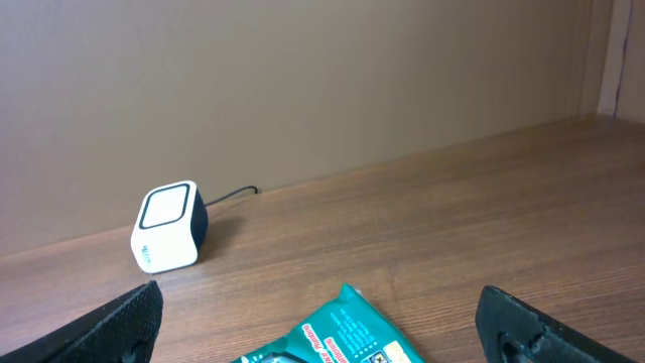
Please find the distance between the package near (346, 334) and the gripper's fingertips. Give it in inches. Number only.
7.8
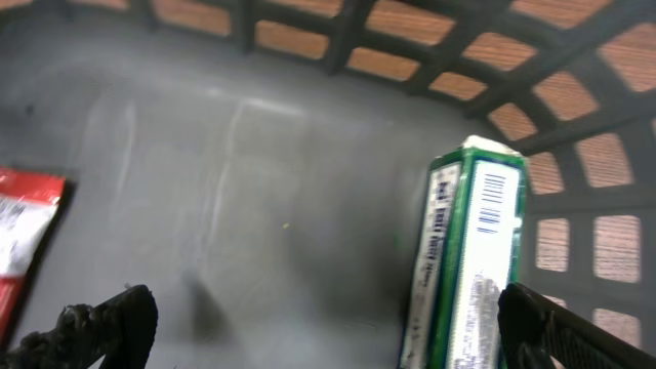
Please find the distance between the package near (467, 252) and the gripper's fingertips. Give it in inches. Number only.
2.2
